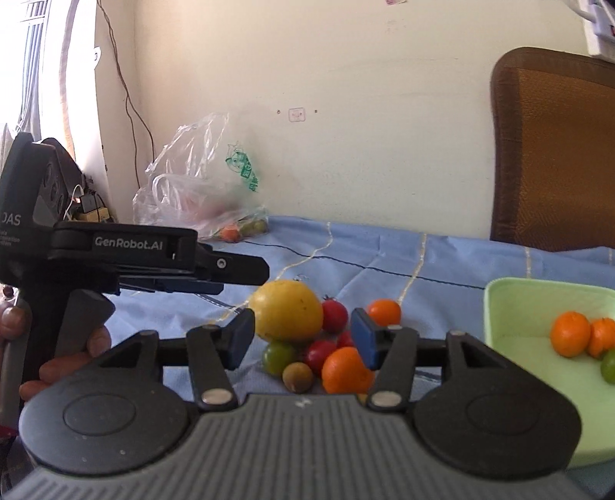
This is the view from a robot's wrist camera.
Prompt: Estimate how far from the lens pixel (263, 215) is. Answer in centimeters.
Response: Approx. 56.8 centimeters.

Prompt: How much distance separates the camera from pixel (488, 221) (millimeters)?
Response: Approx. 351 millimeters.

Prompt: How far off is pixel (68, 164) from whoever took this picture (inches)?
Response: Approx. 25.5 inches.

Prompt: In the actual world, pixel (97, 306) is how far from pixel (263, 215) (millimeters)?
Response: Approx. 439 millimeters.

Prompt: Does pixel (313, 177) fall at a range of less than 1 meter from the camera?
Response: Yes.

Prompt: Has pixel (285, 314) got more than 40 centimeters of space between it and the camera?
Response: No.

